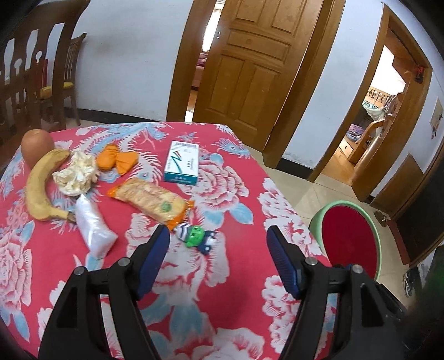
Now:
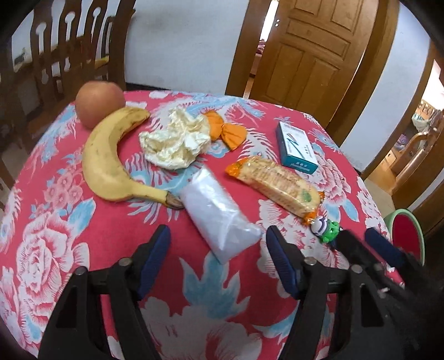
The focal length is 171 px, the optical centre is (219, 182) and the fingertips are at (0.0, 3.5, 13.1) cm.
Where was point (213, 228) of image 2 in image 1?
[84, 234]
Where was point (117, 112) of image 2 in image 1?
[46, 155]
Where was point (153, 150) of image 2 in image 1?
[64, 183]
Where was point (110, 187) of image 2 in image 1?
[38, 211]
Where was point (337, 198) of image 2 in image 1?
[224, 203]
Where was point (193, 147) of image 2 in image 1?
[81, 179]
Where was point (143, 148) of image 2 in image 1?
[56, 183]
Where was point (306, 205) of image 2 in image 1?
[164, 215]
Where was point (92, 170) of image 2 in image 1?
[29, 201]
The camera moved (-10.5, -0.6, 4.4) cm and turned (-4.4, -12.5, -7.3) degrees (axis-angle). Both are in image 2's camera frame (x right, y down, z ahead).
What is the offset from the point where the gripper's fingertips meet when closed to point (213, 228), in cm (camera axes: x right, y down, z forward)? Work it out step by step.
Same point in image 1: (84, 234)
Lens distortion: too large to triangulate
Depth ≈ 11.3 cm
Right of the camera = (x - centre x) * depth / focal length = (213 - 219) * 11.3 / 171 = -0.4 cm
Down from the camera = (y - centre y) * depth / focal length = (228 - 182) * 11.3 / 171 = 3.0 cm
Offset = (right, down, depth) - fingertips = (-0.4, 3.0, 11.3) - (0.0, 3.5, 13.1) = (-0.4, -0.5, -1.8) cm
Is that point where the fingertips would close? yes
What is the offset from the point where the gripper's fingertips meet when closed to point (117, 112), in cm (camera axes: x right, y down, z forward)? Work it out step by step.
Same point in image 1: (46, 155)
Lens distortion: too large to triangulate
Depth ≈ 16.4 cm
Right of the camera ≈ -12.2 cm
Down from the camera ≈ -8.4 cm
Offset = (right, down, depth) - fingertips = (-12.2, -8.4, 16.4) - (0.0, 3.5, 13.1) = (-12.2, -11.9, 3.3) cm
Is that point where the fingertips would close? no
